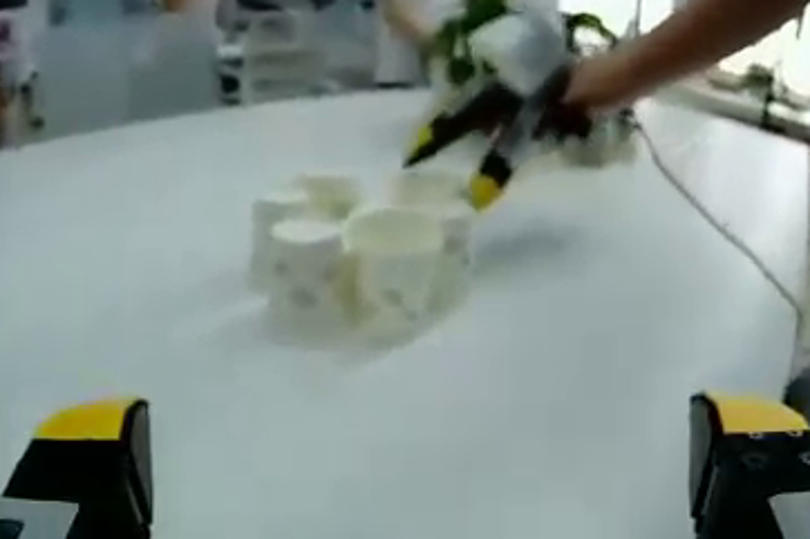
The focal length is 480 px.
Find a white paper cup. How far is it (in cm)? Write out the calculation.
Location: (392, 244)
Opposite edges: (352, 271), (437, 271)
Apparent span = 437 − 352 = 85 px
Real span ≈ 6.3 cm
Distance from the camera = focal length × real span ÷ apparent span = 480 × 6.3 ÷ 85 = 35.6 cm
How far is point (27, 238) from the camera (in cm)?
45.7
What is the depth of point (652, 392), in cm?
31.3
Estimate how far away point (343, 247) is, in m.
0.352
